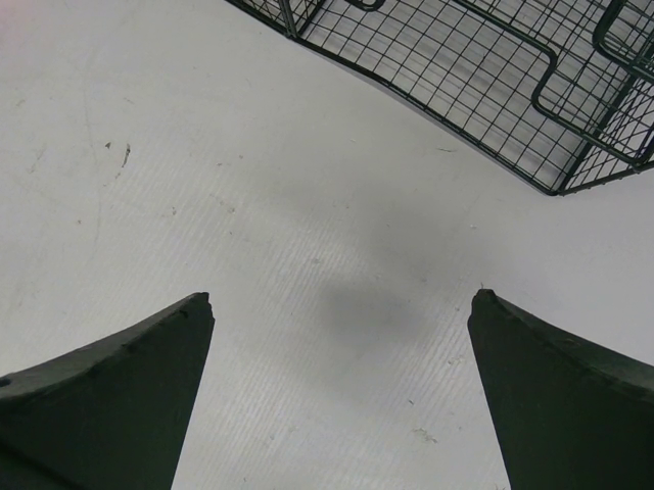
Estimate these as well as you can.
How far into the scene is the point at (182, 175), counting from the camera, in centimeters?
Estimated at 32.6 cm.

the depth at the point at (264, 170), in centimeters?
It's about 32.1 cm away.

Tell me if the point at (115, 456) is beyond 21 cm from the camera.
no

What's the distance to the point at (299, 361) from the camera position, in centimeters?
The camera is 30.8 cm from the point at (299, 361).

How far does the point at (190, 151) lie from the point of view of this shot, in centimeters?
It's roughly 32.7 cm from the lens.

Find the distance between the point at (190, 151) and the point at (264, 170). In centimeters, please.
My estimate is 5.7 cm.

